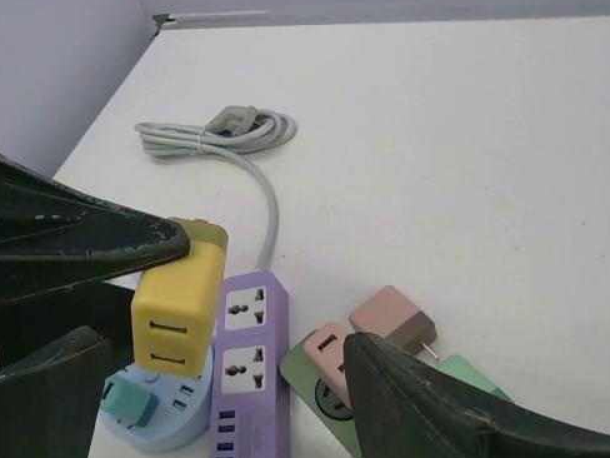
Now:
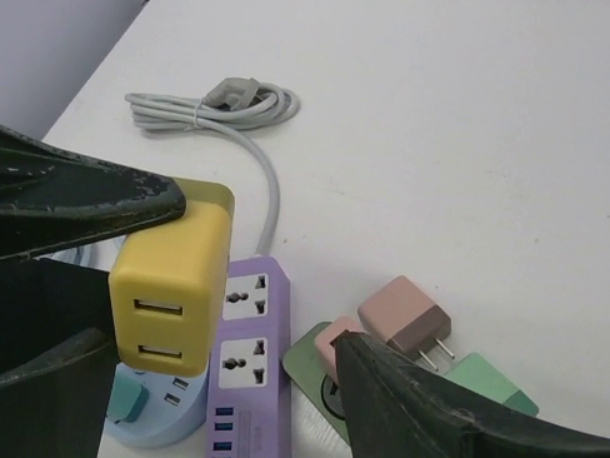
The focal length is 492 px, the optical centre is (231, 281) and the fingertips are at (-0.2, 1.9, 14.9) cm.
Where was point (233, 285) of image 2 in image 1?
[234, 299]
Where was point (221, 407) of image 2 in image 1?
[224, 410]
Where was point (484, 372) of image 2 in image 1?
[463, 371]
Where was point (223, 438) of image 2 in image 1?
[225, 439]
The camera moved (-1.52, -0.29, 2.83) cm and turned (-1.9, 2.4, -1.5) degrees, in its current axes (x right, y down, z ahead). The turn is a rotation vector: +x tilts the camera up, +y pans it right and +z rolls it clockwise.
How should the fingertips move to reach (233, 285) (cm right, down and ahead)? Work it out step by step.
Match in image 1: (234, 299)
Lens distortion: small
Corrected for the turn = (234, 299) rotated by (1.9, -2.4, 1.5) degrees = (213, 282)
Disparity in x = 213 - 233 = -20 px
Pixels from centre = 213 - 231 = -18 px
Depth = (focal length * move right - pixels from centre * move ahead) / disparity = (492 * (-1.52) - (-18) * 2.83) / (-20) = (-747.84 - (-50.94)) / (-20) = -696.9 / (-20) = 34.8 cm
Right of the camera = (x - centre x) * depth / focal length = (233 - 231) * 34.8 / 492 = 0.1 cm
Down from the camera = (y - centre y) * depth / focal length = (285 - 281) * 34.8 / 492 = 0.3 cm
From the fingertips = (right, down, depth) - fingertips = (0.1, 0.3, 34.8) - (-0.2, 1.9, 14.9) = (0.3, -1.6, 19.9) cm
Between the fingers? no
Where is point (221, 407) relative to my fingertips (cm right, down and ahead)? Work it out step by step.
Match in image 1: (224, 410)
Lens distortion: small
Corrected for the turn = (224, 410) rotated by (1.9, -2.4, 1.5) degrees = (200, 392)
Disparity in x = 200 - 221 = -21 px
Pixels from centre = 200 - 231 = -31 px
Depth = (focal length * move right - pixels from centre * move ahead) / disparity = (492 * (-1.52) - (-31) * 2.83) / (-21) = (-747.84 - (-87.73)) / (-21) = -660.11 / (-21) = 31.4 cm
Right of the camera = (x - centre x) * depth / focal length = (221 - 231) * 31.4 / 492 = -0.6 cm
Down from the camera = (y - centre y) * depth / focal length = (407 - 281) * 31.4 / 492 = 8.0 cm
From the fingertips = (right, down, depth) - fingertips = (-0.6, 8.0, 31.4) - (-0.2, 1.9, 14.9) = (-0.4, 6.1, 16.5) cm
Between the fingers? no
